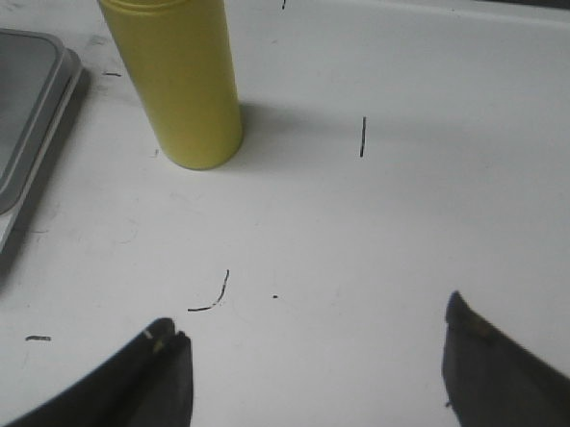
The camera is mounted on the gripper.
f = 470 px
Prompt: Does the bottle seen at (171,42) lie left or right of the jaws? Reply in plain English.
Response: In this image, the bottle sits on the gripper's left.

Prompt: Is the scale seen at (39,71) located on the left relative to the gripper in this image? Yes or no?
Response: yes

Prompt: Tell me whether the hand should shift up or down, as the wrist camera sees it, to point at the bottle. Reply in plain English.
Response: In the wrist camera frame, the gripper points at the bottle by going up.

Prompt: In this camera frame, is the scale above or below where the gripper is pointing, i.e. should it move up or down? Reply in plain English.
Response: Pointing the TCP at the scale means moving it in the image up.

